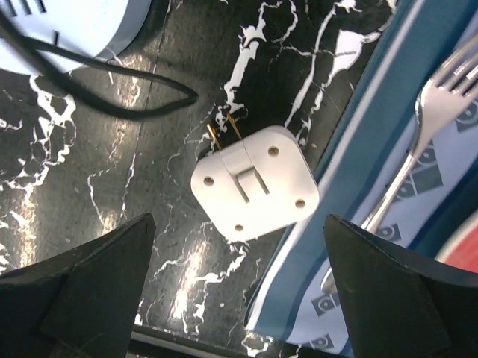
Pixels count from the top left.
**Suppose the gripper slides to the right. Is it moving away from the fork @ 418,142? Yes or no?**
no

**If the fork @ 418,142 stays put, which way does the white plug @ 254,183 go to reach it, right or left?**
right

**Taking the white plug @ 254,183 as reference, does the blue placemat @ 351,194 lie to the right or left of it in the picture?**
right

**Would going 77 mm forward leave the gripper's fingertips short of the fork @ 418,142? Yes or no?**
no

